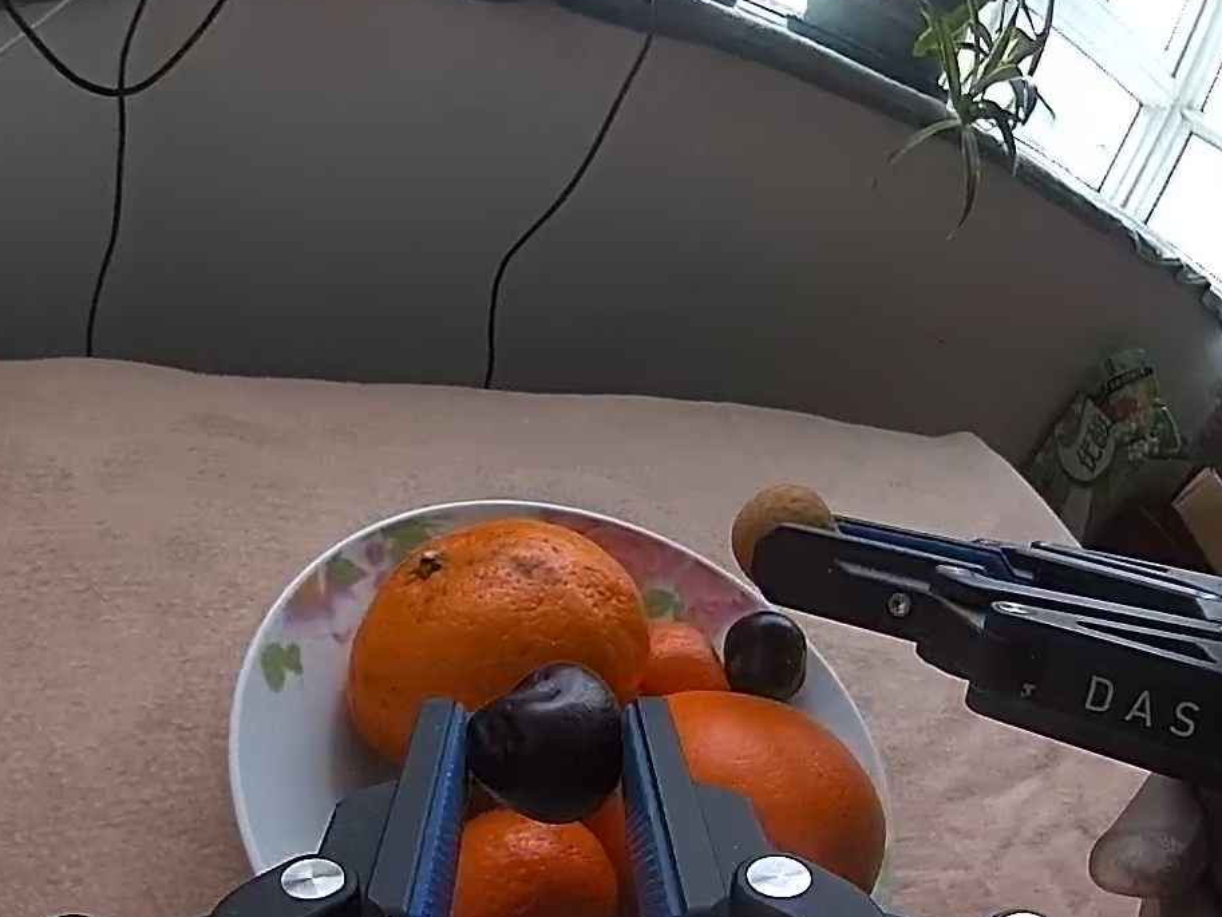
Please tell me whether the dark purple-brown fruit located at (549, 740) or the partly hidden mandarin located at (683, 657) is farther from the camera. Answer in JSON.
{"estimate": "partly hidden mandarin"}
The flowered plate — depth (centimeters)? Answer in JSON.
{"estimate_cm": 19.3}
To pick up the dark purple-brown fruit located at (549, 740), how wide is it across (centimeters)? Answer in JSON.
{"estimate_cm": 2.4}
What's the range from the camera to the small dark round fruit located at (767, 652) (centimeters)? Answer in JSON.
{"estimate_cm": 23.3}
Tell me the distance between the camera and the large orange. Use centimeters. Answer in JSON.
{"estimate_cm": 17.2}
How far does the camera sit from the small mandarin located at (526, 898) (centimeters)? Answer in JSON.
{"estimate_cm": 15.0}
